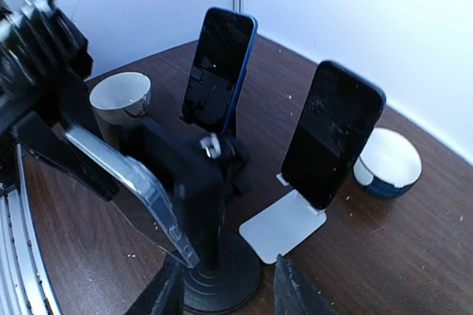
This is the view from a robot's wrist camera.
To land the fingertips on the dark phone @ column 344, row 105, translate the gripper 10.2 cm right, 2.0 cm up and 14.6 cm forward.
In the camera picture, the jaws need to travel toward the blue-edged phone @ column 229, row 31 by going up.
The distance separating the white stand @ column 289, row 220 from the fingertips is 26.3 cm.
The gap from the gripper tips to the bowl @ column 388, row 168 is around 38.4 cm.
